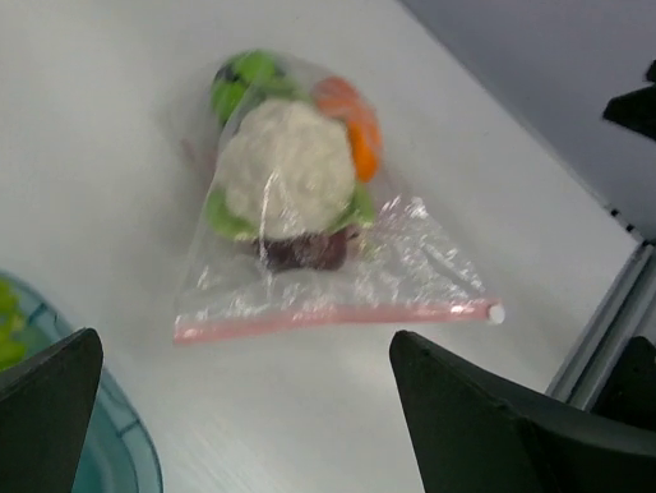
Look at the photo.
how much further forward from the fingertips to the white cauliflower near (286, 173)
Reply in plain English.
218 millimetres more.
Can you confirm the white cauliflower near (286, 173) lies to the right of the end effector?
Yes
